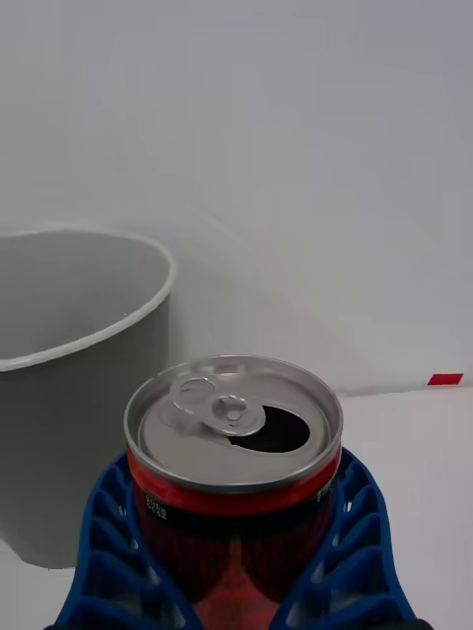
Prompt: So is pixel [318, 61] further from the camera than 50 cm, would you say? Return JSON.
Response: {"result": false}

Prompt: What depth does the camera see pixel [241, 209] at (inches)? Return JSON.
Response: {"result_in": 14}

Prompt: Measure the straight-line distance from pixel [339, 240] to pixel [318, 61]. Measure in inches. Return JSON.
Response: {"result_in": 6}

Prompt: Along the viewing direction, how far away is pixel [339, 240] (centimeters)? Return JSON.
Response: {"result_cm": 38}

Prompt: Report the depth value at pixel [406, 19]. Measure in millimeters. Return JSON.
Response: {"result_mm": 292}

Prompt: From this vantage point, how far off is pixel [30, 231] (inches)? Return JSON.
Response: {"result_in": 14}

